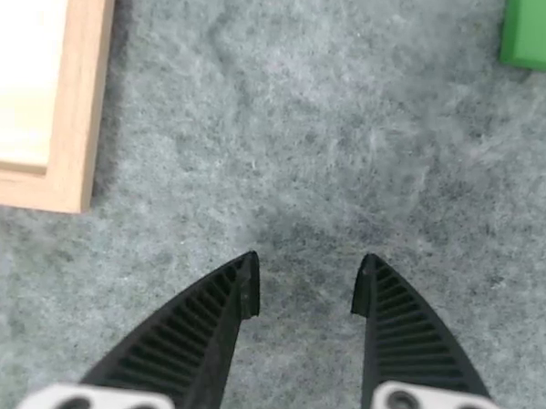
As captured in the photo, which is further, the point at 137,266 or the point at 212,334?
the point at 137,266

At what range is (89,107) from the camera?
119 millimetres

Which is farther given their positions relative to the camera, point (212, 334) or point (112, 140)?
point (112, 140)

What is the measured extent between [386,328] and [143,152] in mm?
89

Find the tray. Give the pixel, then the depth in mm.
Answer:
[40,101], 125 mm

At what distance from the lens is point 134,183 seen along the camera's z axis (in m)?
0.132

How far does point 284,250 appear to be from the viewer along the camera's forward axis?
0.456 ft

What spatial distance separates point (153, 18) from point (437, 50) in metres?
0.094

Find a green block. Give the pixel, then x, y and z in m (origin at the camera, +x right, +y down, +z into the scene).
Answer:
(537,23), at (0.085, -0.058, 0.132)

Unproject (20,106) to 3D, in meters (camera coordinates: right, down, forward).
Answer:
(-0.076, -0.030, 0.124)

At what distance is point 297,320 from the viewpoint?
0.464ft

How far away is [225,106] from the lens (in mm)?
133

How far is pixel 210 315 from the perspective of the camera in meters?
0.100

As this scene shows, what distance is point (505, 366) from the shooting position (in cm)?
15.1

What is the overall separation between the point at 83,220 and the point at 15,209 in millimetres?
20

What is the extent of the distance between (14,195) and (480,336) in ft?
0.522

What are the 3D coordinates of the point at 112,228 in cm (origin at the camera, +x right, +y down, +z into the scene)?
(-5.1, 0.8, 13.2)

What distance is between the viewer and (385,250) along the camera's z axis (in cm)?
14.3

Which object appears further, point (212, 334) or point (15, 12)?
point (15, 12)
